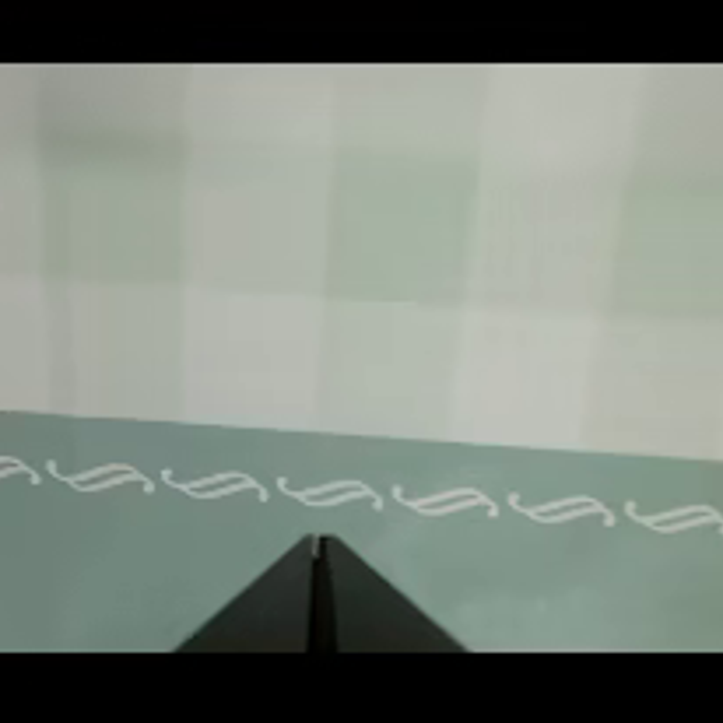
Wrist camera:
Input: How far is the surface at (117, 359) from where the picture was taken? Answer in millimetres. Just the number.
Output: 243
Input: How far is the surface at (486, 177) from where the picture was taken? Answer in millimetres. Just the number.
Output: 232
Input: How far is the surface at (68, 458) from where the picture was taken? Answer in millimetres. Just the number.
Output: 251
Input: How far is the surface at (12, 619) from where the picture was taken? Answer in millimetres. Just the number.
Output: 262
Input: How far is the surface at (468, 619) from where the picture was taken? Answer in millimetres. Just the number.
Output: 266
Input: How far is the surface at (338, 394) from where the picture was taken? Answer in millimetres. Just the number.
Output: 248
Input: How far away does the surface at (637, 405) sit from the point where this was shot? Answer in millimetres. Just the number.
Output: 250
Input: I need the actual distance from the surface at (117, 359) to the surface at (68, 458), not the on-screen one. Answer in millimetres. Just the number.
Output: 37
